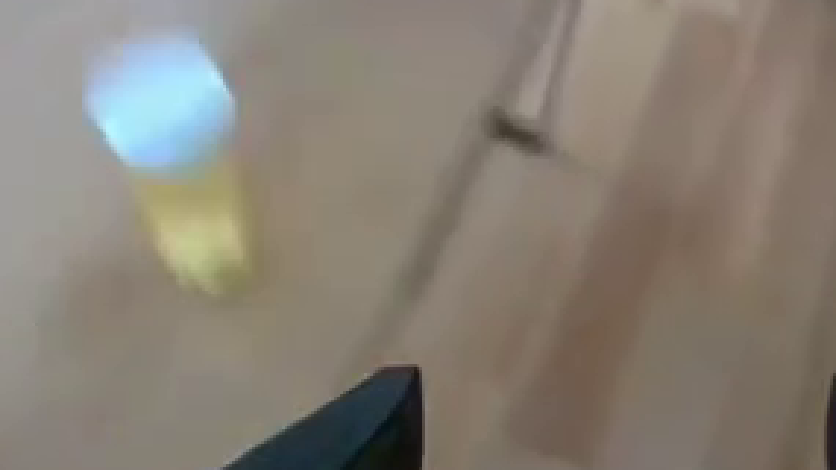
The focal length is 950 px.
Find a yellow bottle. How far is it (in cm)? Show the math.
Position in the image: (162, 110)
Opposite edges: (137, 188), (232, 141)
Size in the image = sqrt((232 - 137)^2 + (188 - 141)^2) = 106 px
Physical size ≈ 2.4 cm
Depth = focal length * physical size / size in the image = 950 * 2.4 / 106 = 21.5 cm
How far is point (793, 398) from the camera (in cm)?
41.9
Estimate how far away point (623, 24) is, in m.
0.529
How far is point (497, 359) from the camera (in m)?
0.408
